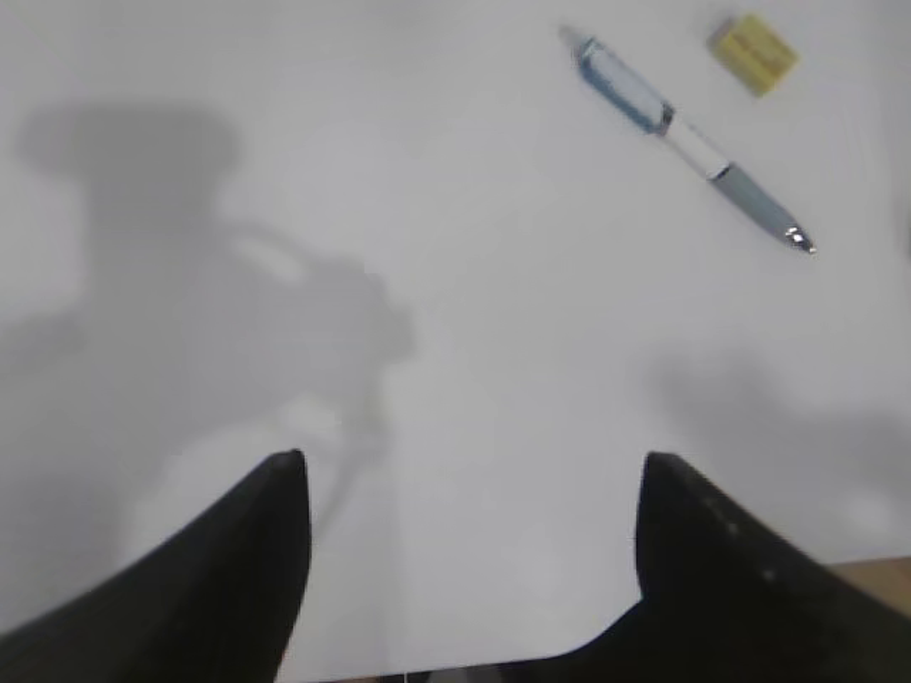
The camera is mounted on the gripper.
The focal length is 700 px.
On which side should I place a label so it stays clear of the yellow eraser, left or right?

Left.

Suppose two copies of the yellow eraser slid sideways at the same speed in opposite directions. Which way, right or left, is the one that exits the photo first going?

Right.

